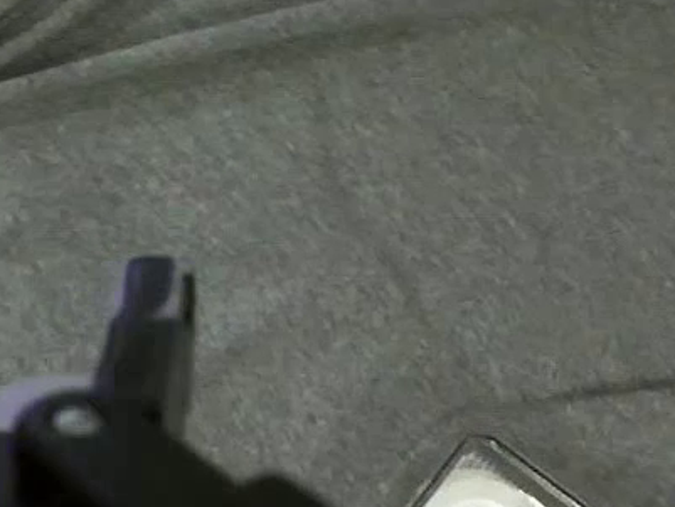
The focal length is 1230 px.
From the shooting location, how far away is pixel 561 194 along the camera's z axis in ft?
1.750

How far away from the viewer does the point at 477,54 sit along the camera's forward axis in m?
0.528

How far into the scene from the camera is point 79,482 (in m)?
0.107

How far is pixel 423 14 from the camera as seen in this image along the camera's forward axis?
52.5 centimetres

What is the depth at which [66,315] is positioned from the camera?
1.740 feet

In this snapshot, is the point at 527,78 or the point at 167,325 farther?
the point at 527,78

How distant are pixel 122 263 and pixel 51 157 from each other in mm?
55

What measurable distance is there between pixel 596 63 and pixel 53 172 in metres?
0.238

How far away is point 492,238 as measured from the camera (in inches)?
21.03

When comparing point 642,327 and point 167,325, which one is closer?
point 167,325

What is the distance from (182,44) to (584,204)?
0.185m

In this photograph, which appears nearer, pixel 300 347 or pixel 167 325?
pixel 167 325

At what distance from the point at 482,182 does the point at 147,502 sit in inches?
17.39

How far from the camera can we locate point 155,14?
52.1 centimetres

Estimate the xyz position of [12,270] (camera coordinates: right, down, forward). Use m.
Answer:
(-0.139, 0.007, 0.526)

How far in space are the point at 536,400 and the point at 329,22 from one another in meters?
0.185

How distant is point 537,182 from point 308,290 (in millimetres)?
109

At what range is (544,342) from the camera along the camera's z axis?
1.764 feet

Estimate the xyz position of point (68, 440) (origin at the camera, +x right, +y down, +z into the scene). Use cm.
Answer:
(-2.4, 1.7, 11.2)

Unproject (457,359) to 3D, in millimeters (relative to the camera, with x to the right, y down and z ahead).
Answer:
(51, 45, 537)

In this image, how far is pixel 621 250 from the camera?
1.758 feet
